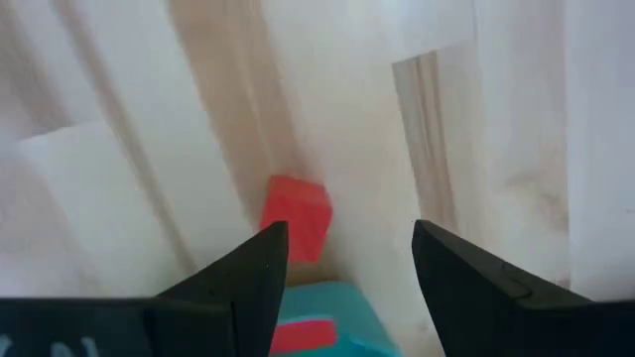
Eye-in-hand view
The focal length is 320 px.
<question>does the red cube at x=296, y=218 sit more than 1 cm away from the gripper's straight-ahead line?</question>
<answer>yes</answer>
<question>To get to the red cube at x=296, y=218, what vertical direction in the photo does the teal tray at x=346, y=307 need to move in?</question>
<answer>up</answer>
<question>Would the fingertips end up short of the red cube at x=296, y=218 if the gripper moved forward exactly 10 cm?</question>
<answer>no</answer>
